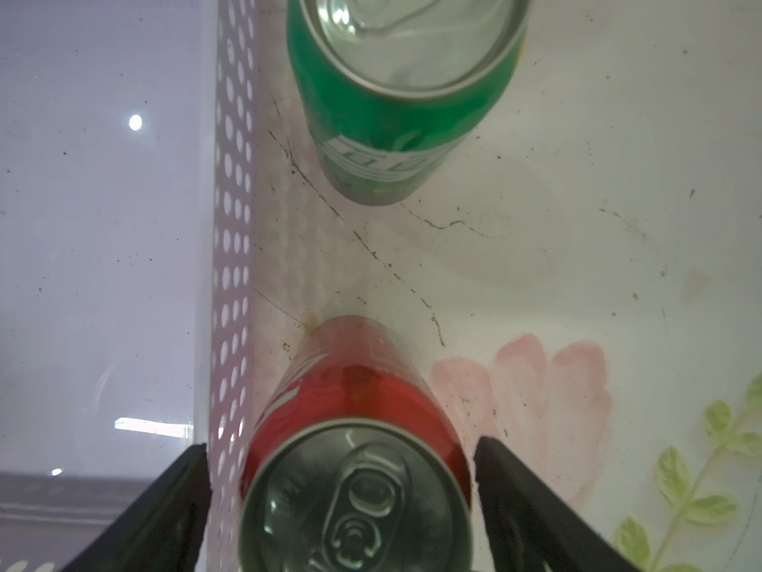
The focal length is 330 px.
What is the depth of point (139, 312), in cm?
19.2
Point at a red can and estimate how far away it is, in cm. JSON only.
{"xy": [358, 391], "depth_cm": 8.8}
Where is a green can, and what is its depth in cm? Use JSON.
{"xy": [394, 112], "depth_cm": 8.0}
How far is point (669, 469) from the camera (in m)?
0.189
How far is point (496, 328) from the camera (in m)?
0.190
